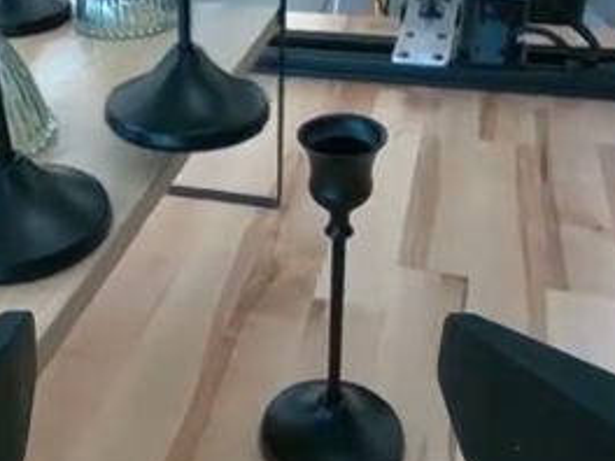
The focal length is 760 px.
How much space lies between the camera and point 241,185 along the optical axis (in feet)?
1.85

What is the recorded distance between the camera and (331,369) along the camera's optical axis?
0.35m

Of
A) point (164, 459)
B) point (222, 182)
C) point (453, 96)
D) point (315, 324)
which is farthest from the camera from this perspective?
point (453, 96)

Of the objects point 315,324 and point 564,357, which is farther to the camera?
point 315,324

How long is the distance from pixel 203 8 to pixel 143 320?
19.6 centimetres

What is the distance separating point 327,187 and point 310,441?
0.14m

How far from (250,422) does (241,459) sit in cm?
2.3

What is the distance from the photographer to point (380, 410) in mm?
376

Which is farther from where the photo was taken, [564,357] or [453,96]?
[453,96]

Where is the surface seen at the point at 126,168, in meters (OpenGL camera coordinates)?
(-0.074, 0.025, -0.300)

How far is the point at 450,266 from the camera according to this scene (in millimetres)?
495

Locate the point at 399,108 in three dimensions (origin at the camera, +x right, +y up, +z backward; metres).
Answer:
(0.076, 0.107, -0.677)

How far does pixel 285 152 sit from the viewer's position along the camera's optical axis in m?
0.61

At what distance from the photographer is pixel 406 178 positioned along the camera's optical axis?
58.0 cm

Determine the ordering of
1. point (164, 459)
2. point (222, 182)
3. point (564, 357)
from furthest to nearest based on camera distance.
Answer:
1. point (222, 182)
2. point (164, 459)
3. point (564, 357)

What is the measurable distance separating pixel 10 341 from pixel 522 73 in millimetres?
666

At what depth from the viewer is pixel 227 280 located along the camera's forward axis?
0.47 m

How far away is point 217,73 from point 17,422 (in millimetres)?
225

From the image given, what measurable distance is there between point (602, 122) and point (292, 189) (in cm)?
27.4

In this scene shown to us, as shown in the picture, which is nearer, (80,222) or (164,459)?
(80,222)

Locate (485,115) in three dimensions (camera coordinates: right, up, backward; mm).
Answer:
(146, 98, -671)

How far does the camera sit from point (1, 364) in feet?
0.28

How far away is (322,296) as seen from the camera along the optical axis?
0.46 m
